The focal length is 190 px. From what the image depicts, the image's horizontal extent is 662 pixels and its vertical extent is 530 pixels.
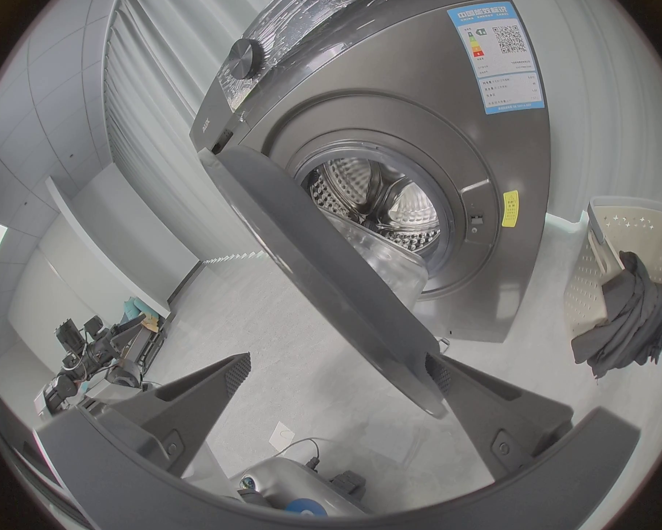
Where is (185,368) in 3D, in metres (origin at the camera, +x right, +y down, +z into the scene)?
(-1.202, 0.861, 1.216)

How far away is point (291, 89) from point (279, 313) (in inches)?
42.76

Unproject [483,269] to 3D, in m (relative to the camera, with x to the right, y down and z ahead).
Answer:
(0.265, 0.009, 0.273)

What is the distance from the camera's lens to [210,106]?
0.248 meters

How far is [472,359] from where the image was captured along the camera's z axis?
452 mm

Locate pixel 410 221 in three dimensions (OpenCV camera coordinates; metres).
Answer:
(0.256, -0.140, 0.574)

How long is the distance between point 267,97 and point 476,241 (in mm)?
378

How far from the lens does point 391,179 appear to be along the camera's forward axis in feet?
1.760

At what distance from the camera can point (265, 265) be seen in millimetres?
1681

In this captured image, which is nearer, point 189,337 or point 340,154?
point 340,154

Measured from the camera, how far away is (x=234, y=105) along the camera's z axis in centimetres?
22.6

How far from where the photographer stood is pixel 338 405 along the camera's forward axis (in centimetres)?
57.2

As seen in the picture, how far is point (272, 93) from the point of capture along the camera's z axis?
197mm

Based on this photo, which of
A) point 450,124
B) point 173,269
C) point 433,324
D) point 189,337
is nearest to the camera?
point 450,124

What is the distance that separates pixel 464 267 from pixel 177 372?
6.740 ft

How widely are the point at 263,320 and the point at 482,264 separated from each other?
116.5cm

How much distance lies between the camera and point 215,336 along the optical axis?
131.4 cm

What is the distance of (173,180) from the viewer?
151.0cm

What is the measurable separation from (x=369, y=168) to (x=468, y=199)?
401 millimetres

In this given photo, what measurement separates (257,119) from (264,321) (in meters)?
1.102

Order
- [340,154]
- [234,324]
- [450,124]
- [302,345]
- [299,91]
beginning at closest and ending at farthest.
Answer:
[450,124] → [299,91] → [340,154] → [302,345] → [234,324]

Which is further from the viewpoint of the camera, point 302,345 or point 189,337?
point 189,337

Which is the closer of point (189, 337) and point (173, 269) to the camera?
point (189, 337)
